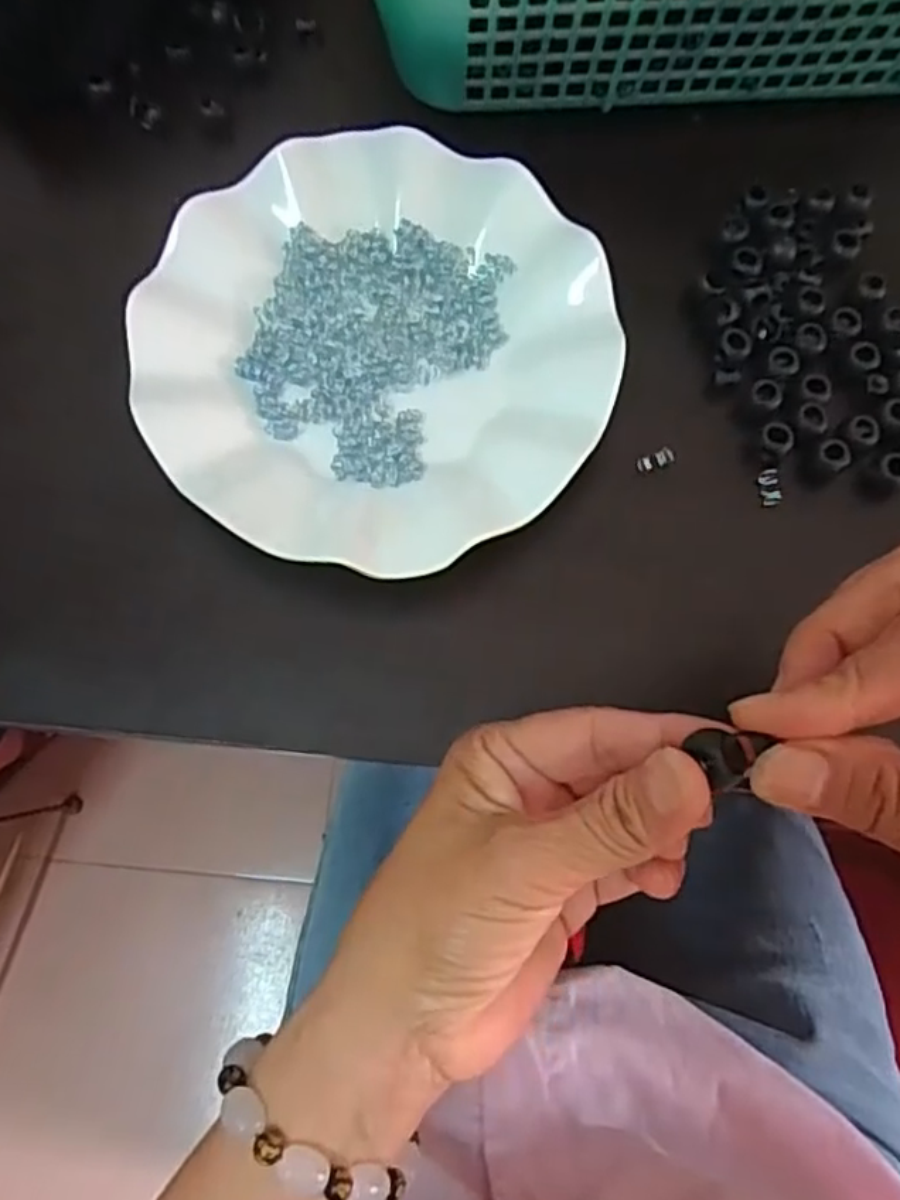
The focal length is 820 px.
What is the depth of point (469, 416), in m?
0.316
